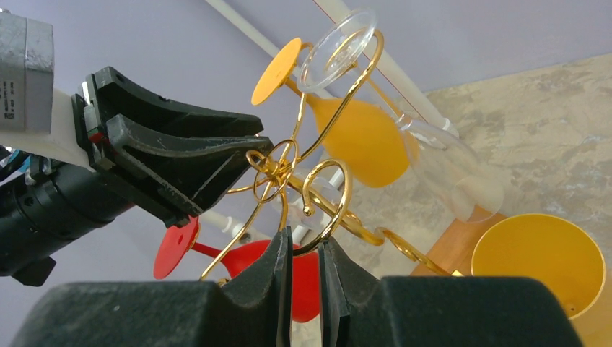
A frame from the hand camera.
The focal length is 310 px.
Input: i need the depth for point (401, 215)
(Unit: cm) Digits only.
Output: 54.5
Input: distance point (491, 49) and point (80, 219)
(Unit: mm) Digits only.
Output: 586
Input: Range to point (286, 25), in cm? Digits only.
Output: 66.6
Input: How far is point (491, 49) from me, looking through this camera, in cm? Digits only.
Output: 50.4
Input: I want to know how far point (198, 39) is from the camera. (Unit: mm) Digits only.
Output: 669
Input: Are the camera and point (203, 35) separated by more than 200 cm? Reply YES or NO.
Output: NO
